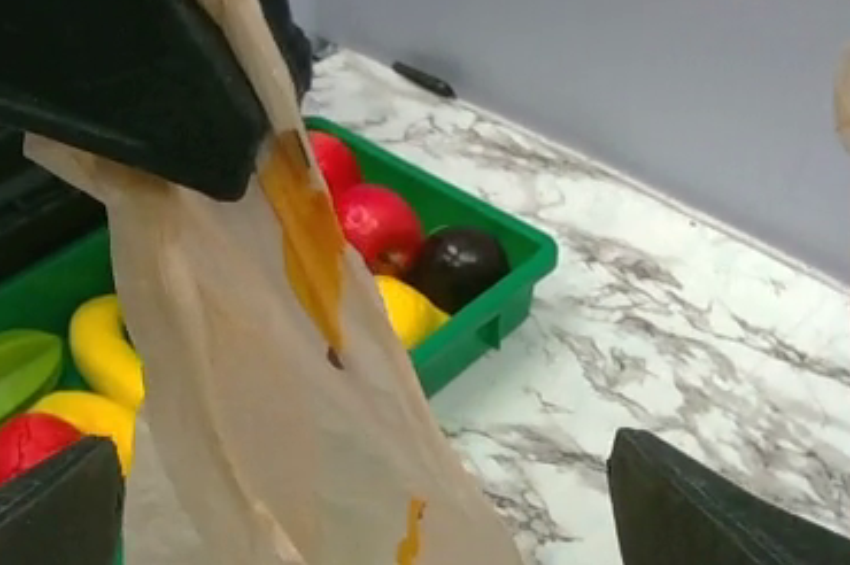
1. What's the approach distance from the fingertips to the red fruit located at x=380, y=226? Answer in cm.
Still 34.9 centimetres.
